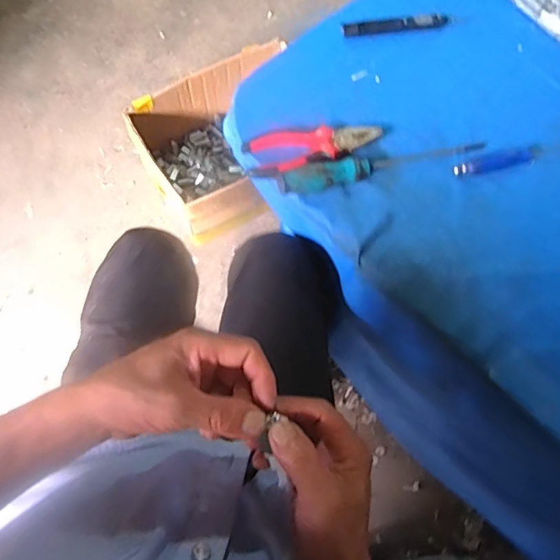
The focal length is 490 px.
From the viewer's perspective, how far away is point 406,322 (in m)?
0.540

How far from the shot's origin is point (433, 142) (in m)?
0.572

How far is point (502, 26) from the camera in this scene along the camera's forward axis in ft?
2.102

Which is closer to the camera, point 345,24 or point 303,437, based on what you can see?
point 303,437

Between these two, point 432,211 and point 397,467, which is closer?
point 432,211

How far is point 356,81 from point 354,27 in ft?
0.260

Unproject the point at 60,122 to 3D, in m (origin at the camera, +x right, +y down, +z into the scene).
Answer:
(-0.595, -0.427, 1.322)

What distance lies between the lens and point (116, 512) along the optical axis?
38.8 centimetres

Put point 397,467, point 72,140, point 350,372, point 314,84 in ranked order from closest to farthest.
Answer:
point 314,84, point 350,372, point 397,467, point 72,140

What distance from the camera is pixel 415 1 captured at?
64.2 cm

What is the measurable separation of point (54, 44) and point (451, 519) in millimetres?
1588

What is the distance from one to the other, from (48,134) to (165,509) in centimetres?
119.0

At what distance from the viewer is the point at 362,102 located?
594 millimetres

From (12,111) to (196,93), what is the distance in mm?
545

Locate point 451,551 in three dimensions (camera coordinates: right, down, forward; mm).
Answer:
(339, 536, 965)

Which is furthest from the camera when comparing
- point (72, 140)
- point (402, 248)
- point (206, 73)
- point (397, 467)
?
point (72, 140)

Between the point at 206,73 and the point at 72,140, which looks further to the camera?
the point at 72,140

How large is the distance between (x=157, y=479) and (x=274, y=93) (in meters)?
0.450

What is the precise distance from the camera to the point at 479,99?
59.8 centimetres

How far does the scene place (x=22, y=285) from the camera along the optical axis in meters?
1.146

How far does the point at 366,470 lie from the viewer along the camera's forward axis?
35.4 cm

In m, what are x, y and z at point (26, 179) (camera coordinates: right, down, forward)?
(-0.638, -0.252, 1.230)

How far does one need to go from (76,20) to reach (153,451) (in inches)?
56.23
